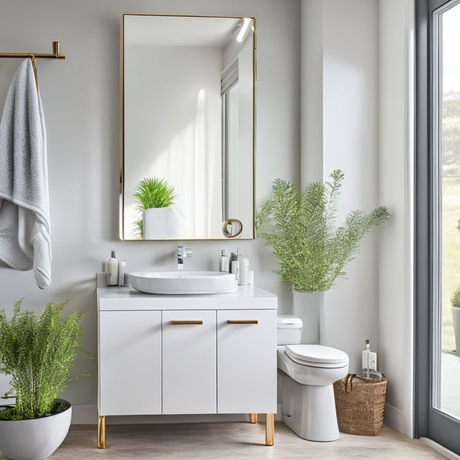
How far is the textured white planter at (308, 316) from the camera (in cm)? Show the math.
Edge pixels: (308, 292), (307, 344)
True span ≈ 28.8 cm
Span in the image = √((308 − 307)² + (344 − 292)²) = 52 px
Focal length ≈ 540 px
Depth = focal length × true span ÷ span in the image = 540 × 28.8 ÷ 52 = 299.1 cm
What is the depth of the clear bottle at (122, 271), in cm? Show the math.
Edge pixels: (122, 260), (122, 286)
True span ≈ 14.1 cm
Span in the image = 286 − 260 = 26 px
Depth = focal length × true span ÷ span in the image = 540 × 14.1 ÷ 26 = 292.8 cm
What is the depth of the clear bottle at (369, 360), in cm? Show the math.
Edge pixels: (368, 339), (369, 377)
True span ≈ 19.9 cm
Span in the image = √((369 − 368)² + (377 − 339)²) = 38 px
Depth = focal length × true span ÷ span in the image = 540 × 19.9 ÷ 38 = 282.8 cm
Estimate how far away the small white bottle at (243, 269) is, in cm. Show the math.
Edge pixels: (244, 257), (243, 285)
True span ≈ 15.3 cm
Span in the image = √((244 − 243)² + (285 − 257)²) = 28 px
Depth = focal length × true span ÷ span in the image = 540 × 15.3 ÷ 28 = 295.1 cm
